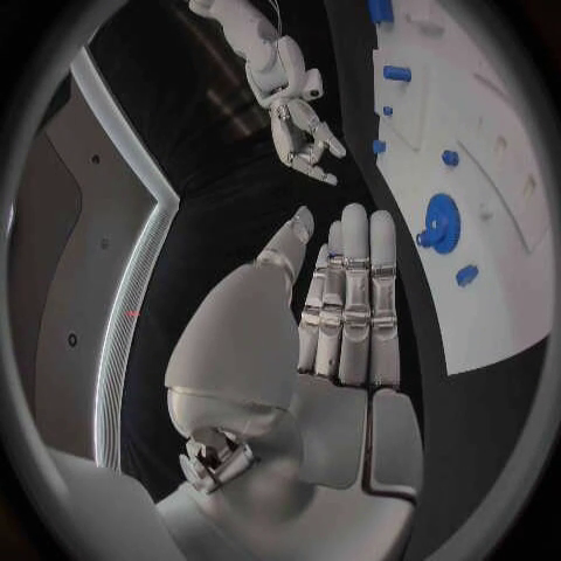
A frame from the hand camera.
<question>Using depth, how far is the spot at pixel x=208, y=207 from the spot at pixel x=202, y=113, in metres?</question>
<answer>0.67 m</answer>
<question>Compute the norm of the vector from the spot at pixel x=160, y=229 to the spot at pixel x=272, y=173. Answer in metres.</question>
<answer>1.09 m</answer>
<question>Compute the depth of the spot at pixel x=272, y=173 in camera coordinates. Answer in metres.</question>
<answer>1.14 m</answer>
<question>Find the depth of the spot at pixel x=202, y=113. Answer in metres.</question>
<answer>0.96 m</answer>
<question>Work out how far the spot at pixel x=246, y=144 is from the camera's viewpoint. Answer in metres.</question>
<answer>1.20 m</answer>
